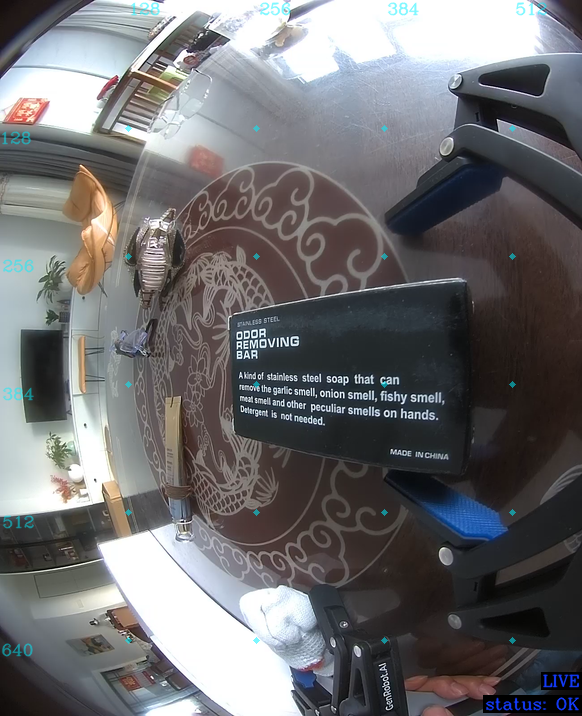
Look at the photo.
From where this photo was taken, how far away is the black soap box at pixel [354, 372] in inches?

3.9 in.

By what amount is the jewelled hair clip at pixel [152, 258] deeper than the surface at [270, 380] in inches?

3.5 in.

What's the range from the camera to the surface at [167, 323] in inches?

9.8 in.

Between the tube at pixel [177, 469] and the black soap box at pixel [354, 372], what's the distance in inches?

8.2 in.

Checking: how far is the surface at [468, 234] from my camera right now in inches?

3.8 in.

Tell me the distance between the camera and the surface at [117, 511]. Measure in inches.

76.9 in.

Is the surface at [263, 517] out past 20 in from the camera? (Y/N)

N.

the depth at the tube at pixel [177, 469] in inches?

8.6 in.

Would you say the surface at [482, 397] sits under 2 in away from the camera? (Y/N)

N.

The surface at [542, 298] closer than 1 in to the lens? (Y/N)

N.

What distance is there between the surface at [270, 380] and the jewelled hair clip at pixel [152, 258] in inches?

7.2 in.

